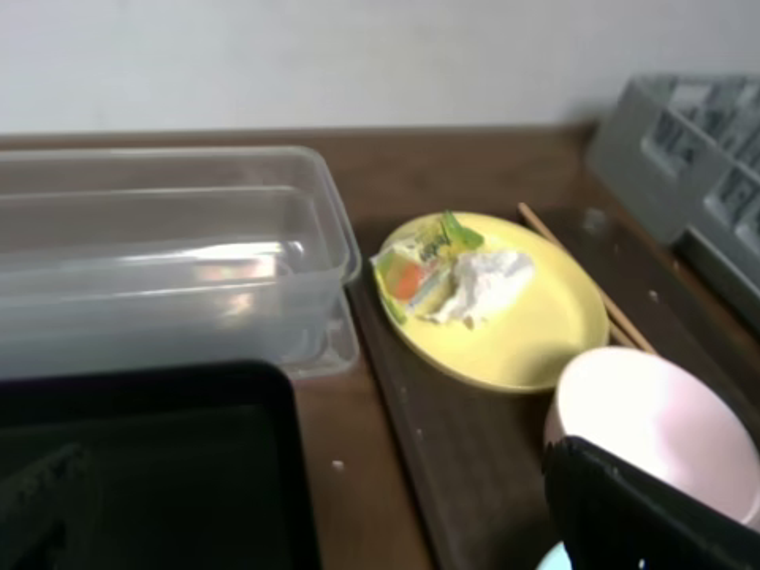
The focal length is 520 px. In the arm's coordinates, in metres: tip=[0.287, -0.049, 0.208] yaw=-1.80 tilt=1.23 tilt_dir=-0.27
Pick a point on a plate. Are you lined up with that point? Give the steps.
Plate: pixel (509, 357)
Going straight down, the gripper lands: below the image
Offset right in the image ≈ 0.173 m
Offset up in the image ≈ 0.193 m
Image right, in the arm's axes = (cos(yaw), sin(yaw)) = (cos(-1.80), sin(-1.80)) = (-0.227, -0.974)
Image up, in the arm's axes = (-sin(yaw), cos(yaw)) = (0.974, -0.227)
Move = offset right × image right + offset up × image up = 0.173 × (-0.227, -0.974) + 0.193 × (0.974, -0.227) = (0.149, -0.212) m
New position = tip + move = (0.287, -0.049) + (0.149, -0.212) = (0.436, -0.261) m
Distance to move = √(0.149² + (-0.212)²) = 0.259 m
Lined up (within 0.02 m)? 0.259 ≥ 0.02, so no
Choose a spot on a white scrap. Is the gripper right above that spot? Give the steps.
White scrap: pixel (494, 274)
Going straight down, the gripper lands: below the image
Offset right in the image ≈ 0.163 m
Offset up in the image ≈ 0.251 m
Image right, in the arm's axes = (cos(yaw), sin(yaw)) = (cos(-1.80), sin(-1.80)) = (-0.227, -0.974)
Image up, in the arm's axes = (-sin(yaw), cos(yaw)) = (0.974, -0.227)
Move = offset right × image right + offset up × image up = 0.163 × (-0.227, -0.974) + 0.251 × (0.974, -0.227) = (0.207, -0.216) m
New position = tip + move = (0.287, -0.049) + (0.207, -0.216) = (0.494, -0.265) m
Distance to move = √(0.207² + (-0.216)²) = 0.299 m
Lined up (within 0.02 m)? 0.299 ≥ 0.02, so no
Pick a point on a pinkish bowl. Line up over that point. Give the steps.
Pinkish bowl: pixel (632, 402)
Going straight down, the gripper lands: below the image
Offset right in the image ≈ 0.242 m
Offset up in the image ≈ 0.147 m
Image right, in the arm's axes = (cos(yaw), sin(yaw)) = (cos(-1.80), sin(-1.80)) = (-0.227, -0.974)
Image up, in the arm's axes = (-sin(yaw), cos(yaw)) = (0.974, -0.227)
Move = offset right × image right + offset up × image up = 0.242 × (-0.227, -0.974) + 0.147 × (0.974, -0.227) = (0.088, -0.269) m
New position = tip + move = (0.287, -0.049) + (0.088, -0.269) = (0.375, -0.318) m
Distance to move = √(0.088² + (-0.269)²) = 0.283 m
Lined up already (within 0.02 m)? 0.283 ≥ 0.02, so no
